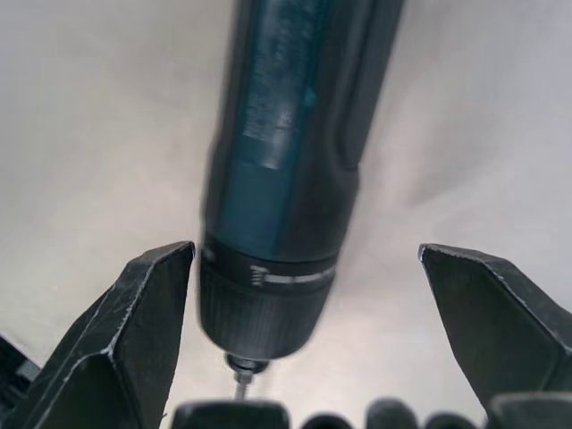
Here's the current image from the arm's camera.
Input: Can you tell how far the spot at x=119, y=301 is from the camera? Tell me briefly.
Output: Roughly 6.6 centimeters from the viewpoint.
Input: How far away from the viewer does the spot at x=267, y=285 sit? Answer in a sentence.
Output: That's 8.7 centimeters.
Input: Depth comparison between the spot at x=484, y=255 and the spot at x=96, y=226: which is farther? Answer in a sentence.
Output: The more distant is the spot at x=96, y=226.
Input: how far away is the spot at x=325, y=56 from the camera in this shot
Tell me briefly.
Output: About 6.9 centimeters.
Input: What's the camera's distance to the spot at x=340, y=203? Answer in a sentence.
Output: That's 8.5 centimeters.
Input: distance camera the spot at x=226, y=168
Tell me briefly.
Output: About 8.1 centimeters.
